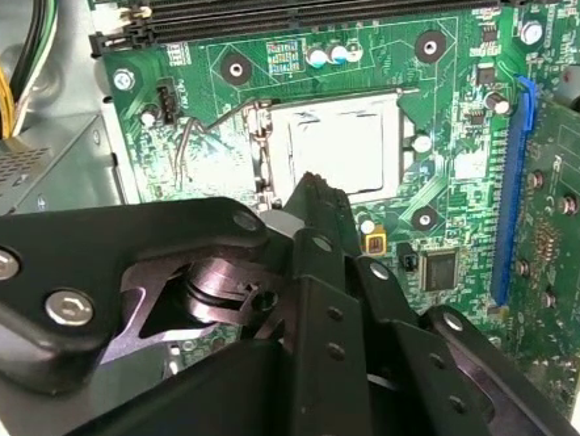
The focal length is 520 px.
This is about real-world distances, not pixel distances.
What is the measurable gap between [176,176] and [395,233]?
0.10 meters

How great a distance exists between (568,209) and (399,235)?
7.5cm

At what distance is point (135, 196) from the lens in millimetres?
227

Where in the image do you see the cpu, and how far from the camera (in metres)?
(341,143), 0.211 metres

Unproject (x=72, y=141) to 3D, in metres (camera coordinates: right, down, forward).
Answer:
(-0.077, -0.027, 0.183)

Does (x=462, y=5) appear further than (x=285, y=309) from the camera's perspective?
Yes

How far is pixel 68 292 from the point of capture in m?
0.07

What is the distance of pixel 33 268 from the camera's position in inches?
2.87

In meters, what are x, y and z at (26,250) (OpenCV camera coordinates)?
(-0.039, 0.005, 0.076)

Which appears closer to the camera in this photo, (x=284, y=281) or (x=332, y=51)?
(x=284, y=281)

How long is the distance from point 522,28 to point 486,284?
11.7 centimetres

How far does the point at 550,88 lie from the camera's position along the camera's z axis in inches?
8.33

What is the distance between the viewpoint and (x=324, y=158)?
8.41 inches

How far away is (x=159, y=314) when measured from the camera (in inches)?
4.15

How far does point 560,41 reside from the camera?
0.667 feet

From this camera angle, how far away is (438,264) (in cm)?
24.5

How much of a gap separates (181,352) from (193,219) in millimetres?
178

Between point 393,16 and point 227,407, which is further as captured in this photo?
point 393,16
